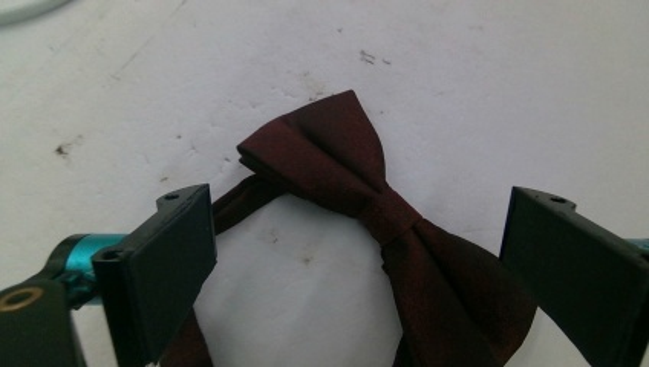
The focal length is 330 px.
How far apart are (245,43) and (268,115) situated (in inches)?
1.67

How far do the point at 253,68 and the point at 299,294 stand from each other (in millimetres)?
106

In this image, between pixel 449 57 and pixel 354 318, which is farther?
pixel 449 57

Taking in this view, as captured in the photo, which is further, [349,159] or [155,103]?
[155,103]

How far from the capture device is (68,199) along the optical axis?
0.14 meters

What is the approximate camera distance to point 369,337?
4.86 inches

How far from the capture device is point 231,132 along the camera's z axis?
0.492ft

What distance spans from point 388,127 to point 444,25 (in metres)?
0.07

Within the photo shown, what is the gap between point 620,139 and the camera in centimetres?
14.7

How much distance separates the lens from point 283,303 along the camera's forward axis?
12.7 cm

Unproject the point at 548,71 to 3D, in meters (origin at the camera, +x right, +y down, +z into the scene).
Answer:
(0.108, -0.054, 0.158)

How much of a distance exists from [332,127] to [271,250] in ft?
0.18

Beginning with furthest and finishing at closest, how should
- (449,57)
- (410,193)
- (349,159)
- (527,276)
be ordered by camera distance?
(449,57) → (410,193) → (349,159) → (527,276)

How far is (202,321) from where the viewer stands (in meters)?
0.13

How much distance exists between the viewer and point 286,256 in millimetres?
133

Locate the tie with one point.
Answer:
(398,230)

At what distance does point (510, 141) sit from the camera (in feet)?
0.48

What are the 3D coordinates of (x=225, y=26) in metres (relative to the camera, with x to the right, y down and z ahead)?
(-0.050, -0.079, 0.167)
